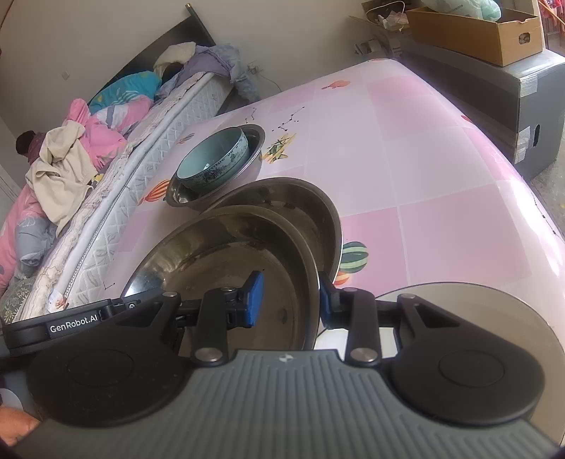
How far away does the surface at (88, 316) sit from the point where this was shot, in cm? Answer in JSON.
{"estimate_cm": 12.6}
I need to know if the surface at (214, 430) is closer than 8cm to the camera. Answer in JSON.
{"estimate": true}
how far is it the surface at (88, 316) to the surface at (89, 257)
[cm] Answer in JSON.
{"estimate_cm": 61.5}
